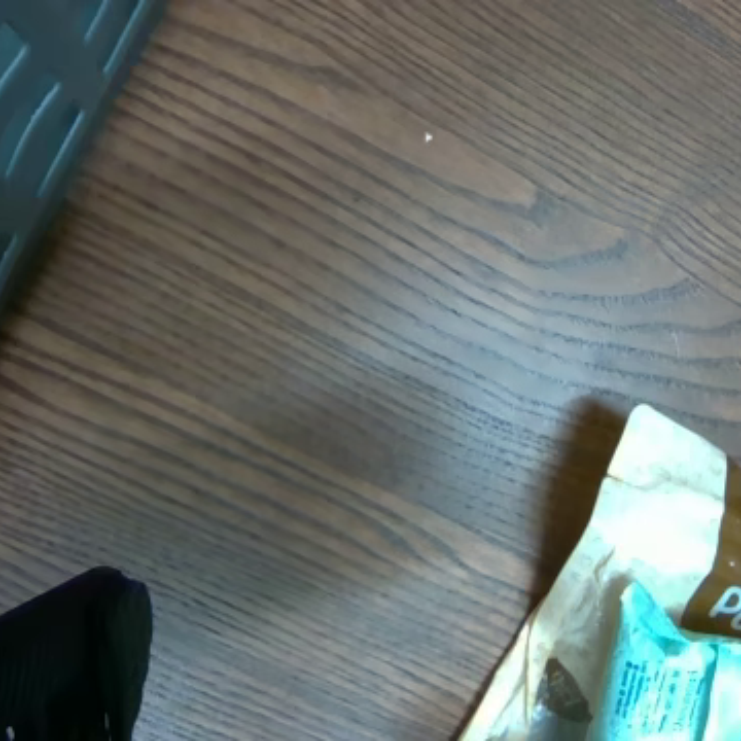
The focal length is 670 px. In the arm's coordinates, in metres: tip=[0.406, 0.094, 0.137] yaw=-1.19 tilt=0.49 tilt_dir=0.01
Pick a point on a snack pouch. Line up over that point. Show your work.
Snack pouch: at (698, 534)
Spot straight below the gripper: (380, 463)
Gap right in the image ≈ 0.101 m
Gap up in the image ≈ -0.020 m
Image right, in the arm's axes = (cos(yaw), sin(yaw)) = (cos(-1.19), sin(-1.19)) = (0.372, -0.928)
Image up, in the arm's axes = (-sin(yaw), cos(yaw)) = (0.928, 0.372)
Move = gap right × image right + gap up × image up = 0.101 × (0.372, -0.928) + (-0.020) × (0.928, 0.372) = (0.019, -0.101) m
Goal = tip + move = (0.406, 0.094) + (0.019, -0.101) = (0.425, -0.007) m
Length of the move = √(0.019² + (-0.101)²) = 0.103 m
Lined up already (within 0.02 m)? 0.103 ≥ 0.02, so no
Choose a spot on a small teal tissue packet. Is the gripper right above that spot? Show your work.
Small teal tissue packet: at (694, 688)
Spot straight below the gripper: (380, 463)
Gap right in the image ≈ 0.089 m
Gap up in the image ≈ -0.060 m
Image right, in the arm's axes = (cos(yaw), sin(yaw)) = (cos(-1.19), sin(-1.19)) = (0.372, -0.928)
Image up, in the arm's axes = (-sin(yaw), cos(yaw)) = (0.928, 0.372)
Move = gap right × image right + gap up × image up = 0.089 × (0.372, -0.928) + (-0.060) × (0.928, 0.372) = (-0.023, -0.105) m
Goal = tip + move = (0.406, 0.094) + (-0.023, -0.105) = (0.383, -0.011) m
Length of the move = √((-0.023)² + (-0.105)²) = 0.107 m
Lined up (within 0.02 m)? 0.107 ≥ 0.02, so no
